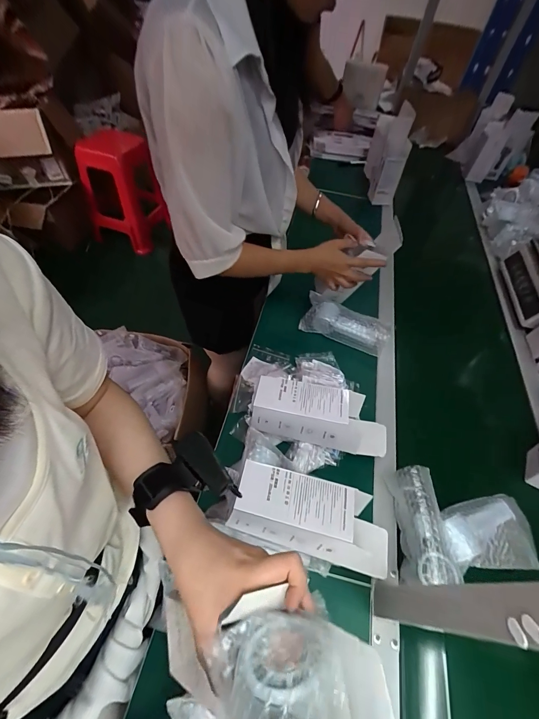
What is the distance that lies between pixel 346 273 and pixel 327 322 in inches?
4.54

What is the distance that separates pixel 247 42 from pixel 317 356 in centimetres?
52.6

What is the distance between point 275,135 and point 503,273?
0.843 meters

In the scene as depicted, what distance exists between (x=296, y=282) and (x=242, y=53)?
471mm

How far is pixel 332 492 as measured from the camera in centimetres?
45.2

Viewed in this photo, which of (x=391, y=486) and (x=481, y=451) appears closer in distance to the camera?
(x=391, y=486)

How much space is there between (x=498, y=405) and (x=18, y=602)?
113.8 cm

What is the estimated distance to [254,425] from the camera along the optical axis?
0.567 metres

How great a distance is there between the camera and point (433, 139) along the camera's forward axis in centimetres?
143.5

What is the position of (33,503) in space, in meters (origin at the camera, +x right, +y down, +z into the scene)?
(-0.150, 0.092, 0.203)

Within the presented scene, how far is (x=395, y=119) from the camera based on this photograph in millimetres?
1061

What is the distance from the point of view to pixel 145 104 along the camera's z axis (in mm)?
427

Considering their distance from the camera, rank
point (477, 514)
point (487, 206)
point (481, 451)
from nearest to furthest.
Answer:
point (477, 514), point (481, 451), point (487, 206)

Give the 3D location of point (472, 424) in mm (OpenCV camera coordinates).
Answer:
(643, 207, 1012)

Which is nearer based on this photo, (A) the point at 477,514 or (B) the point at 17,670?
(B) the point at 17,670

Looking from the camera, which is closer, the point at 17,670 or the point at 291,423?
the point at 17,670

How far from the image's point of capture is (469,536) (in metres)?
0.505

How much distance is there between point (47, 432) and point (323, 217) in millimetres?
734

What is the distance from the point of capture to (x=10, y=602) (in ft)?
0.644

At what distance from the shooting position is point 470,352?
1.035 metres

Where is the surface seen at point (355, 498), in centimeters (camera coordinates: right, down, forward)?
(12.4, 20.0, 46.1)

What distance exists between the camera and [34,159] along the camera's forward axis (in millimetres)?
1623

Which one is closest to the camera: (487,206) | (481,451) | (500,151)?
(481,451)
